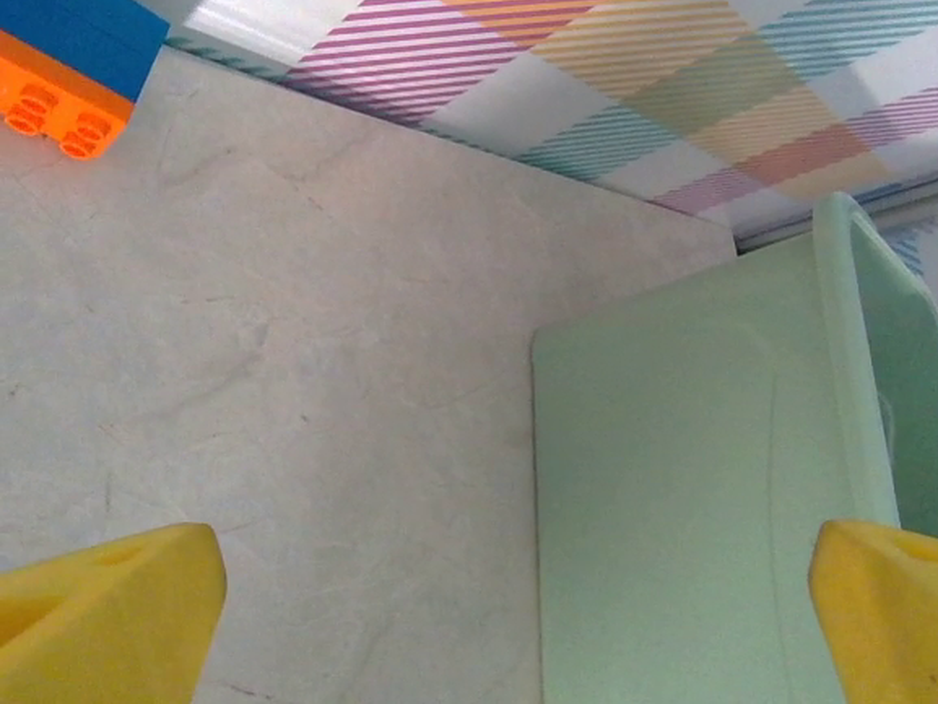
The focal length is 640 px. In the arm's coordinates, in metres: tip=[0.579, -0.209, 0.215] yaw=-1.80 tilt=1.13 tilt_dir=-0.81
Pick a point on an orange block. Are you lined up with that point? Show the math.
Orange block: pixel (52, 101)
Spot straight below the gripper: (80, 574)
Gap right in the image ≈ -0.050 m
Gap up in the image ≈ 0.141 m
Image right, in the arm's axes = (cos(yaw), sin(yaw)) = (cos(-1.80), sin(-1.80)) = (-0.227, -0.974)
Image up, in the arm's axes = (-sin(yaw), cos(yaw)) = (0.974, -0.227)
Move = gap right × image right + gap up × image up = -0.050 × (-0.227, -0.974) + 0.141 × (0.974, -0.227) = (0.149, 0.017) m
Goal = tip + move = (0.579, -0.209) + (0.149, 0.017) = (0.728, -0.192) m
Distance to move = √(0.149² + 0.017²) = 0.150 m
Lined up (within 0.02 m)? 0.150 ≥ 0.02, so no
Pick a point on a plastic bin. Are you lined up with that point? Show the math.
Plastic bin: pixel (717, 412)
Spot straight below the gripper: (80, 574)
Gap right in the image ≈ 0.207 m
Gap up in the image ≈ 0.071 m
Image right, in the arm's axes = (cos(yaw), sin(yaw)) = (cos(-1.80), sin(-1.80)) = (-0.227, -0.974)
Image up, in the arm's axes = (-sin(yaw), cos(yaw)) = (0.974, -0.227)
Move = gap right × image right + gap up × image up = 0.207 × (-0.227, -0.974) + 0.071 × (0.974, -0.227) = (0.022, -0.218) m
Goal = tip + move = (0.579, -0.209) + (0.022, -0.218) = (0.601, -0.427) m
Distance to move = √(0.022² + (-0.218)²) = 0.219 m
Lined up (within 0.02 m)? 0.219 ≥ 0.02, so no
